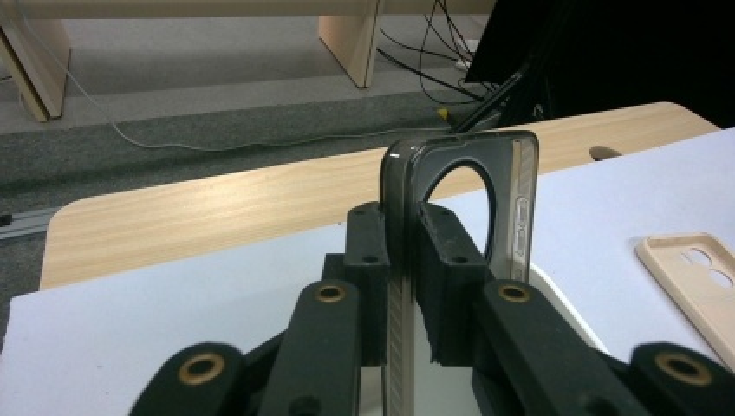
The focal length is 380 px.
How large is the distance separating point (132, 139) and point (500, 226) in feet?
4.88

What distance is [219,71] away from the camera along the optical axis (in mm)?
1688

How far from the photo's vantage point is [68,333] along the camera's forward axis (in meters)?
0.21

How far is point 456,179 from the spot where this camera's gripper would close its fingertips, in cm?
27.9

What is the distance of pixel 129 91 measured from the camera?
4.932 ft

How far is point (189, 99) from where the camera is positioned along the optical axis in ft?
4.97

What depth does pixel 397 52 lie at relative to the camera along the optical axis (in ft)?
6.72

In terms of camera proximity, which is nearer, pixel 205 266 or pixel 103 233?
pixel 205 266

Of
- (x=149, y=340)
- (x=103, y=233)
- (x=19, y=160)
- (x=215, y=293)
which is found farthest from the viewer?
(x=19, y=160)

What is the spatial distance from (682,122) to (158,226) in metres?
0.68

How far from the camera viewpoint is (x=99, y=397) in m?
0.19

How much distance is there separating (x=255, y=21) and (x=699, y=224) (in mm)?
2261

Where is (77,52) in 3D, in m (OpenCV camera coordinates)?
(-1.274, -0.681, 1.638)

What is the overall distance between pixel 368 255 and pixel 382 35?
2.30 metres

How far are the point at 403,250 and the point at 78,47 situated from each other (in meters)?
2.16

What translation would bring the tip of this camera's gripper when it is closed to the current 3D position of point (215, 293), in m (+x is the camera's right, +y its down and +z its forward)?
(-0.104, 0.046, 0.121)

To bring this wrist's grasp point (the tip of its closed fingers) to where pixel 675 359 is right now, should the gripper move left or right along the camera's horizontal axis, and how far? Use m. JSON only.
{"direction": "right", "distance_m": 0.037}

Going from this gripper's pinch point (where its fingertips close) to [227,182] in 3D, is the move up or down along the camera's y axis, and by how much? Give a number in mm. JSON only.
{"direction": "up", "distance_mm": 30}

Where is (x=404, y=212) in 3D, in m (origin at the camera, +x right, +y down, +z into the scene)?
(0.010, 0.001, 0.097)

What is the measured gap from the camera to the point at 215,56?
1.78 metres

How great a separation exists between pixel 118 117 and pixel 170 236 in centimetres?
139.0

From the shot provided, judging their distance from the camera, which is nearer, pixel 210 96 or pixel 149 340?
pixel 149 340

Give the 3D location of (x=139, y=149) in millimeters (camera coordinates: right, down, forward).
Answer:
(-782, -199, 1284)

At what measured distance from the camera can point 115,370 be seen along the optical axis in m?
0.20

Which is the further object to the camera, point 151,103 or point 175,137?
point 151,103

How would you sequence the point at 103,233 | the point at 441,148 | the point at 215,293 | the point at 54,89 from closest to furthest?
the point at 441,148 → the point at 215,293 → the point at 103,233 → the point at 54,89

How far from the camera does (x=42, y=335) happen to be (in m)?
0.20
